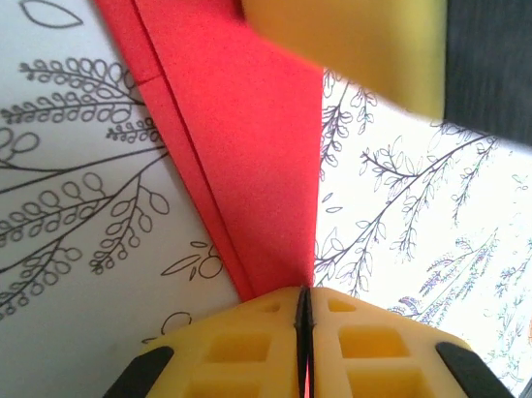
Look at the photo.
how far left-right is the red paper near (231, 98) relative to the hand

Left by 1.4cm

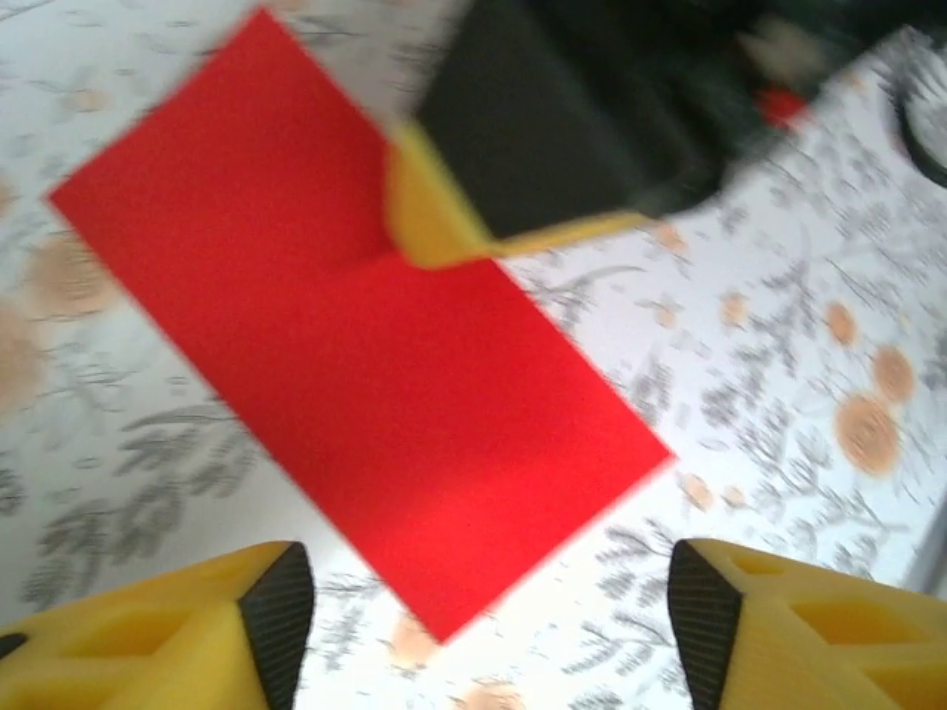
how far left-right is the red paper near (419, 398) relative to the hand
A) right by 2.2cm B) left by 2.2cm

B) left by 2.2cm

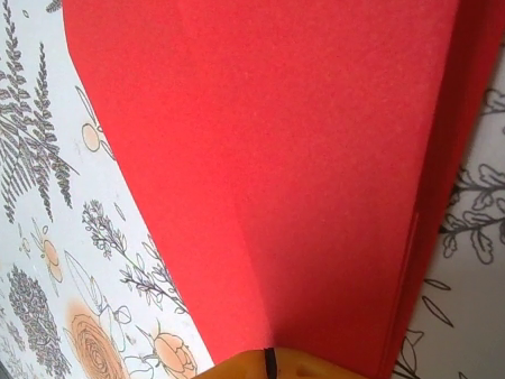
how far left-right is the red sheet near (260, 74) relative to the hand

Left by 0.2cm

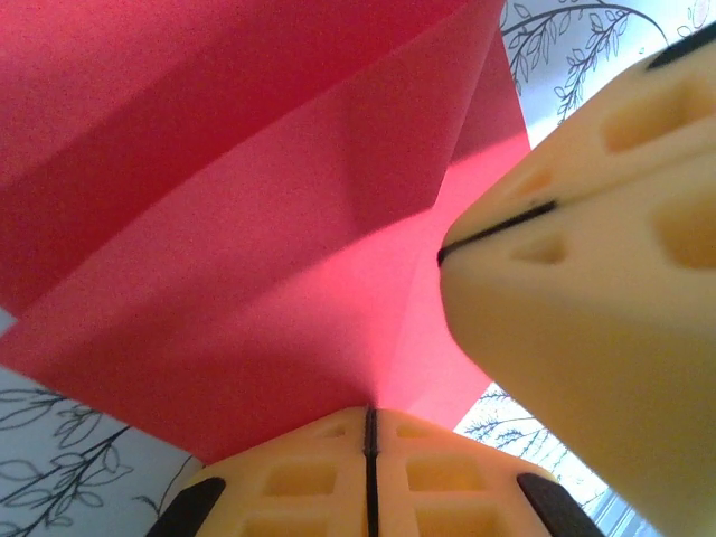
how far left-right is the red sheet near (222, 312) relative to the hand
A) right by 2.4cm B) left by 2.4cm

B) left by 2.4cm

